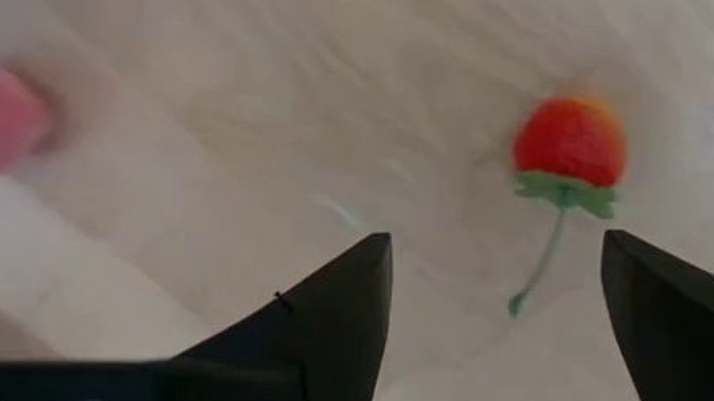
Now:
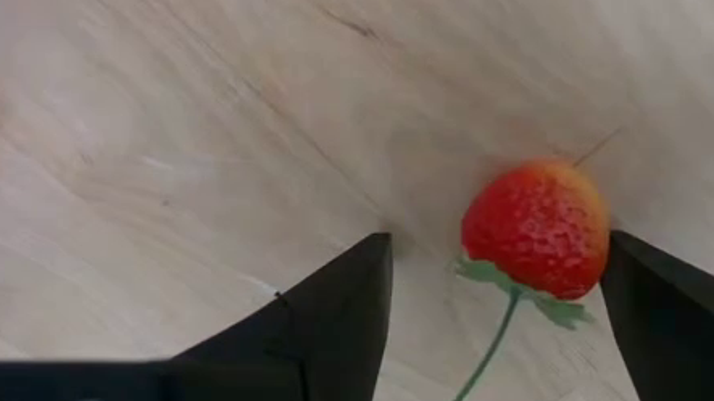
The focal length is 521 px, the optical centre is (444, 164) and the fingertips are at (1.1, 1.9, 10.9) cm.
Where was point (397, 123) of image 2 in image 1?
[429, 60]
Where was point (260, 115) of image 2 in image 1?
[325, 57]
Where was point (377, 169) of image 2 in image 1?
[414, 97]
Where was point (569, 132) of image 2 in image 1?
[561, 63]
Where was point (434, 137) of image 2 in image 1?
[458, 70]
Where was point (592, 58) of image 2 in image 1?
[577, 7]
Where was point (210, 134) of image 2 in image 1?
[287, 74]
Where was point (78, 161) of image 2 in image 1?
[185, 99]
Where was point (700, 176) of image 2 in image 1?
[663, 95]
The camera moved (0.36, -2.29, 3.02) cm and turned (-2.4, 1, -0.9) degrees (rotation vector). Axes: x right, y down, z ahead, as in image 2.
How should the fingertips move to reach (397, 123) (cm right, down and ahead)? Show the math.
In image 1: (429, 60)
Lens distortion: small
With the camera's turn undone = (429, 60) rotated by (2.4, -1, 0.9) degrees = (422, 37)
Shift in y = 37 - 123 = -86 px
Pixels from centre = 37 - 164 = -127 px
Depth = (focal length * move down - pixels from centre * move ahead) / shift = (521 * (-2.29) - (-127) * 3.02) / (-86) = (-1193.09 - (-383.54)) / (-86) = -809.55 / (-86) = 9.4 cm
Right of the camera = (x - centre x) * depth / focal length = (397 - 444) * 9.4 / 521 = -0.8 cm
Down from the camera = (y - centre y) * depth / focal length = (123 - 164) * 9.4 / 521 = -0.7 cm
Offset = (right, down, depth) - fingertips = (-0.8, -0.7, 9.4) - (1.1, 1.9, 10.9) = (-1.9, -2.6, -1.5) cm
Between the fingers? no
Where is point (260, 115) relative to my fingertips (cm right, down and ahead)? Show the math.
In image 1: (325, 57)
Lens distortion: small
With the camera's turn undone = (325, 57) rotated by (2.4, -1, 0.9) degrees = (316, 32)
Shift in y = 32 - 115 = -83 px
Pixels from centre = 32 - 164 = -132 px
Depth = (focal length * move down - pixels from centre * move ahead) / shift = (521 * (-2.29) - (-132) * 3.02) / (-83) = (-1193.09 - (-398.64)) / (-83) = -794.45 / (-83) = 9.6 cm
Right of the camera = (x - centre x) * depth / focal length = (260 - 444) * 9.6 / 521 = -3.4 cm
Down from the camera = (y - centre y) * depth / focal length = (115 - 164) * 9.6 / 521 = -0.9 cm
Offset = (right, down, depth) - fingertips = (-3.4, -0.9, 9.6) - (1.1, 1.9, 10.9) = (-4.5, -2.8, -1.3) cm
Between the fingers? no
